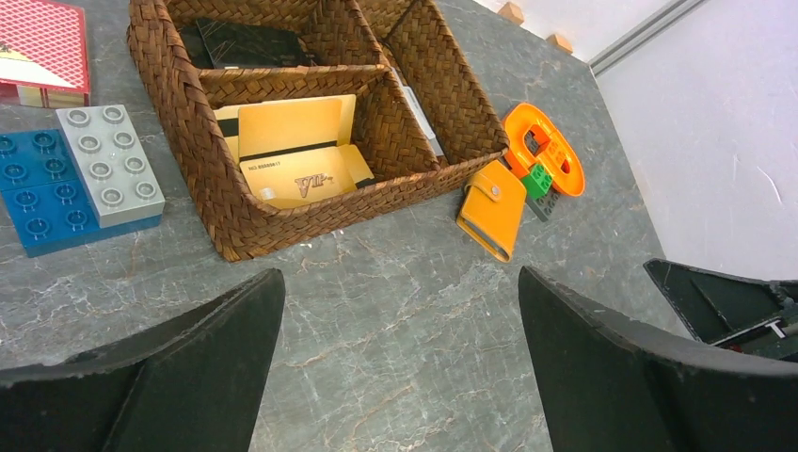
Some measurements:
If the arm adds an item to the left end of the row formed by the blue brick near (34, 154) and the small green brick near (535, 181), which one does it go next to, the small green brick near (535, 181) or the blue brick near (34, 154)?
(A) the blue brick
(B) the small green brick
=> (A) the blue brick
To make 'the blue brick near (34, 154) is ___ the camera than the small green brick near (535, 181)' false, which would you put in the blank, closer to or farther from?
(A) farther from
(B) closer to
=> (A) farther from
To set a sponge in the same half of the image as the small green brick near (535, 181), should the robot put it in the right or left half?
(A) left
(B) right
=> (B) right
If a point cloud filter discards everything nearer than a cutoff distance, which of the small green brick near (535, 181) or the blue brick near (34, 154) could survive while the other is cut?
(A) the small green brick
(B) the blue brick
=> (A) the small green brick
